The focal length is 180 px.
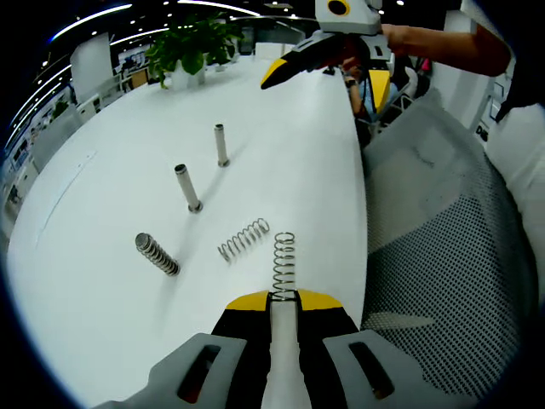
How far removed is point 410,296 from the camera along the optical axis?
0.14 meters

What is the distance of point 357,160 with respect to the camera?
0.907 ft

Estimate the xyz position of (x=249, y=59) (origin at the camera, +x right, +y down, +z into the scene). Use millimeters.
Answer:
(-241, -1191, 1075)

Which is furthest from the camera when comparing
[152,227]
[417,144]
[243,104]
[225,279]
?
[243,104]

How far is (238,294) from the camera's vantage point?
0.14 meters

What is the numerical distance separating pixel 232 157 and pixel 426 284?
293 mm

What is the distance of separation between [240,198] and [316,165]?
0.12 metres

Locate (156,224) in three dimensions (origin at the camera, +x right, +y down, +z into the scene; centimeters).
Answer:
(-14.1, 1.9, 17.2)

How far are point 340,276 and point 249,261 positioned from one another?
0.288 ft

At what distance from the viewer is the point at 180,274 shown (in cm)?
14.4

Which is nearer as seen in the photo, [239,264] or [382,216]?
[239,264]

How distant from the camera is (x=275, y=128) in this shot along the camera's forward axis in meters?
0.31

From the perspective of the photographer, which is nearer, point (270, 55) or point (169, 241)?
point (169, 241)

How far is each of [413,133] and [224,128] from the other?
32.2 cm

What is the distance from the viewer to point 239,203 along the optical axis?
0.660ft

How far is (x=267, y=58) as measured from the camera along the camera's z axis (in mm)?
1083

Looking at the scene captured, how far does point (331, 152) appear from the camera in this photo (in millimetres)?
279
